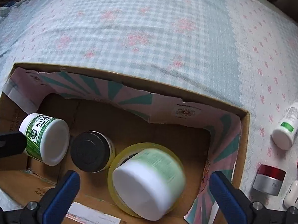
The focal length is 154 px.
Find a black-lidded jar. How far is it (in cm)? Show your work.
Position in the image: (91, 151)
Edges: (88, 131), (96, 172)
Size in pixels = √((96 − 88)² + (172 − 131)²) = 42 px
Actual size ≈ 5.1 cm
Depth = focal length × actual size ÷ size in pixels = 154 × 5.1 ÷ 42 = 18.7 cm
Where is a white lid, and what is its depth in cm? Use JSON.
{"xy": [47, 139], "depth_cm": 16.6}
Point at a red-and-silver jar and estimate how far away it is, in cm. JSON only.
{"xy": [268, 180], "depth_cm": 16.0}
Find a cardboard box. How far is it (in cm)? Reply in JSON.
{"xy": [241, 138], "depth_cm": 12.1}
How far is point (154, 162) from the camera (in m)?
0.141
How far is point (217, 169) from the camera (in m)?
0.155
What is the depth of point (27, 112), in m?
0.196
